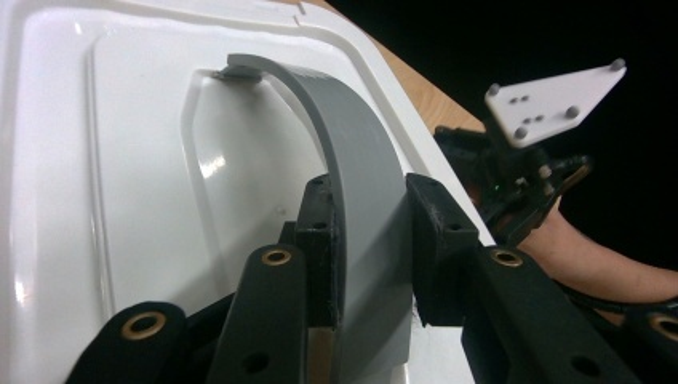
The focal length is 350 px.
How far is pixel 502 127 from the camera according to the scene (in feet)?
0.699

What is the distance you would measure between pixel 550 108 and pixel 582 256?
156mm

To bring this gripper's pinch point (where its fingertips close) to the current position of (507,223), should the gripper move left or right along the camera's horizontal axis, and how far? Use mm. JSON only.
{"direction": "right", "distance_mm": 107}

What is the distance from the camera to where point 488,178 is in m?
0.256

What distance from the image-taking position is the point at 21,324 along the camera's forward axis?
0.079 metres

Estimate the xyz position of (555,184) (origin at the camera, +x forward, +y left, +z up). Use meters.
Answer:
(0.227, -0.143, 0.005)

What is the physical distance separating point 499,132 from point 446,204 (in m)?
0.163

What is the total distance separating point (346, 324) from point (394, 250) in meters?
0.021

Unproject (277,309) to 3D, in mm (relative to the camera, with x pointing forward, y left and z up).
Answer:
(57, 10, -19)

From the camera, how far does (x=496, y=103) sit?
0.736 ft

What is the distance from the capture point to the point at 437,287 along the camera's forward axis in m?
0.077

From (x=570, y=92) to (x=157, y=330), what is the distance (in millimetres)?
246

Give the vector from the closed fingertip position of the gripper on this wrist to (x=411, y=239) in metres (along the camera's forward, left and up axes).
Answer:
(-0.025, -0.009, -0.005)

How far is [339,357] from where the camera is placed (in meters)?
0.077

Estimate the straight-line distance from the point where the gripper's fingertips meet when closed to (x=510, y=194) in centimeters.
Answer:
16.8

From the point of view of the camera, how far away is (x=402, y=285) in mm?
86

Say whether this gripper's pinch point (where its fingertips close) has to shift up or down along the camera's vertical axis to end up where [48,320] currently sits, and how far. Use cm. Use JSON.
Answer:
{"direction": "down", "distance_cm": 2.3}

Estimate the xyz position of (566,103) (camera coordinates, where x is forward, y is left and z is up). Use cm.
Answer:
(20.7, -13.7, 5.4)

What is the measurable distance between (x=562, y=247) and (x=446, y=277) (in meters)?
0.262

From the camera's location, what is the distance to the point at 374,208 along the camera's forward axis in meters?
0.085

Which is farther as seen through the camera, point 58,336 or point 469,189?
point 469,189

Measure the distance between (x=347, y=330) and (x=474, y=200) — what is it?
214 millimetres

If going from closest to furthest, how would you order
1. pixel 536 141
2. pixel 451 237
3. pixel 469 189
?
pixel 451 237 < pixel 536 141 < pixel 469 189

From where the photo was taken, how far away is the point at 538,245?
0.908ft

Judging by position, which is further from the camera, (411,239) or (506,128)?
(506,128)

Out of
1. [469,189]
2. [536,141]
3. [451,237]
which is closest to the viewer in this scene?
[451,237]
